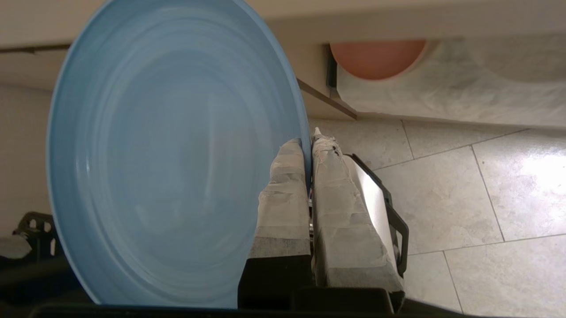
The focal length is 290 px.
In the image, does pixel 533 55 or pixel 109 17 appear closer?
pixel 109 17

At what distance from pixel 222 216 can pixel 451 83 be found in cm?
56.4

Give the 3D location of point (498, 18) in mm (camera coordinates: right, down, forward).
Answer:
(153, -102, 202)

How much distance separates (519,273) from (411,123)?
0.582 m

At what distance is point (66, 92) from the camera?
0.607 ft

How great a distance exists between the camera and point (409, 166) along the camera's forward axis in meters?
1.036

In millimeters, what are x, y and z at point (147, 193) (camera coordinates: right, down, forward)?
(-97, 23, 200)

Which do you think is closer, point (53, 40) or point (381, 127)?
point (53, 40)

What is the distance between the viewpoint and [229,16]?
0.155 m

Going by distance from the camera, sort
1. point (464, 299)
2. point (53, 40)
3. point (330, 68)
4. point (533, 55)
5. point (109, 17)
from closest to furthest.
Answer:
point (109, 17)
point (53, 40)
point (533, 55)
point (330, 68)
point (464, 299)

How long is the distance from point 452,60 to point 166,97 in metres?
0.566

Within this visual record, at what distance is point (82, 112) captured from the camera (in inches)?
7.64

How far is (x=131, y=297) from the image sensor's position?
185 millimetres

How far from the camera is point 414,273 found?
1.026 m

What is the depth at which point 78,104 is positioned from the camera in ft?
0.627

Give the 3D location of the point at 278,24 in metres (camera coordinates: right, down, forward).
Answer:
(-0.005, -0.117, 0.244)

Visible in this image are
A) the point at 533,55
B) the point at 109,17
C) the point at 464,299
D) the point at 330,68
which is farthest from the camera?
the point at 464,299

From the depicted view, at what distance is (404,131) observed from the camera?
1.043 metres

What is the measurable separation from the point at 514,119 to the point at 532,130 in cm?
38.9

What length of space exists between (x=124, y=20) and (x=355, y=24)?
0.551 ft

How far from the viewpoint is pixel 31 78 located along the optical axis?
0.733 meters

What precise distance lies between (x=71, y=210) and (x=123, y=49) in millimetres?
115

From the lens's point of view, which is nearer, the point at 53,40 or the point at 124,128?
the point at 124,128
